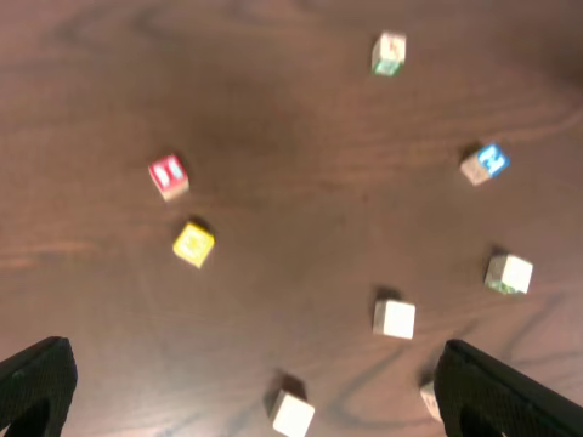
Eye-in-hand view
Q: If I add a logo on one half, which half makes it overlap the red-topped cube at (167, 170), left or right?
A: left
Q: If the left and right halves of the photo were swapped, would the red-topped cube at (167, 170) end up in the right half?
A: yes
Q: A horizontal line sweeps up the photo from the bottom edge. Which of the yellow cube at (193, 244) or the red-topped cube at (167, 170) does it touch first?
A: the yellow cube
